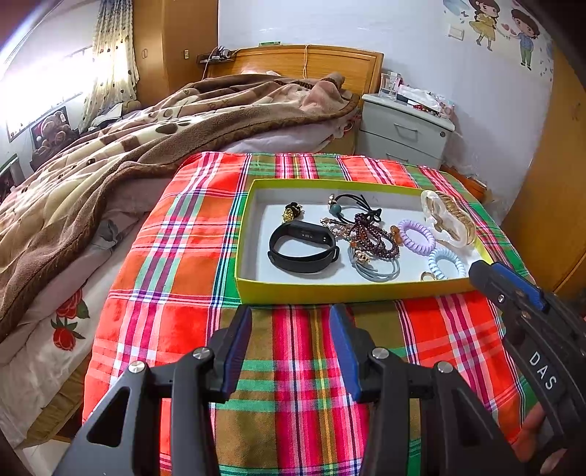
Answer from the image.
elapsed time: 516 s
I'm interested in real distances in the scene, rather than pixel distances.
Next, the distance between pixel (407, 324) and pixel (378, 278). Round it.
5 cm
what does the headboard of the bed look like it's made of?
it looks like it's made of wood.
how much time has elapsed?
516 s
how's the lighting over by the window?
the window is very bright and looks blown out.
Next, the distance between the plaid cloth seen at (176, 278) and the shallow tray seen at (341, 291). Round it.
~15 cm
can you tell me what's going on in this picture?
a black gripper is reaching toward a shallow tray of hair ties, bands and jewelry on a plaid-covered table, with a bed and a small cabinet behind it.
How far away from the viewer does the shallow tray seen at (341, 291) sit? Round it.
Close to 17 cm.
